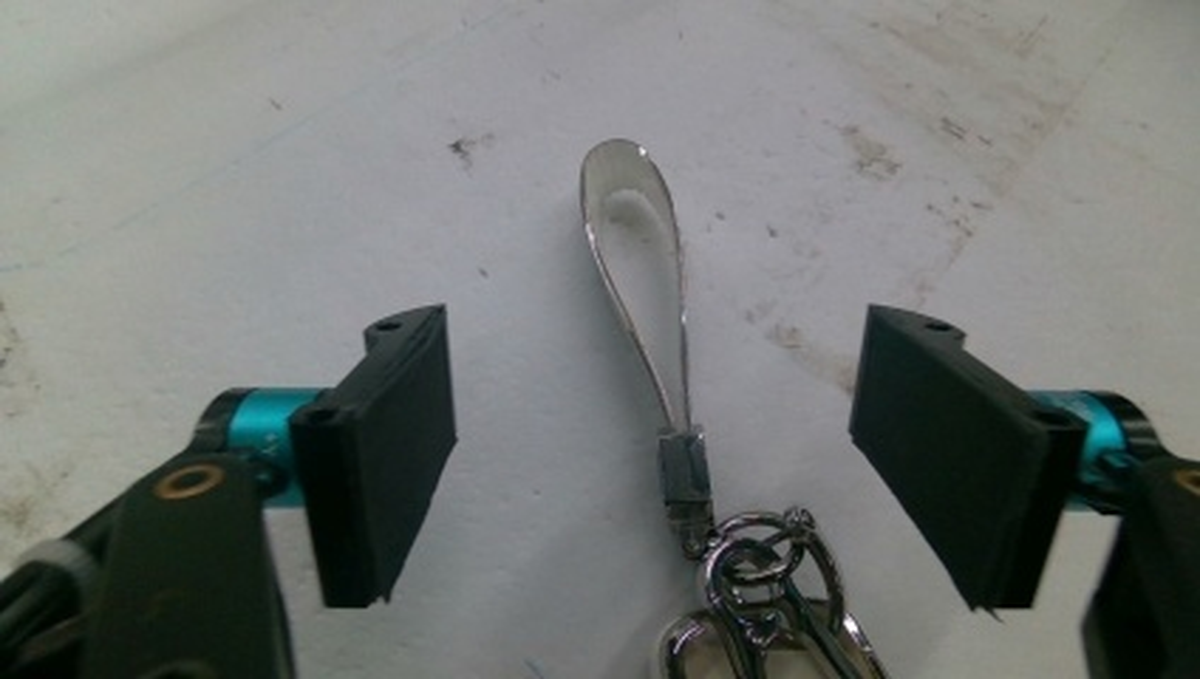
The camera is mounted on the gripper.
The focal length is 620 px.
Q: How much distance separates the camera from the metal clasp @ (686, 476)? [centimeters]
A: 11.2 cm
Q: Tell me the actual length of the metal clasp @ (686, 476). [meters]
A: 0.023 m
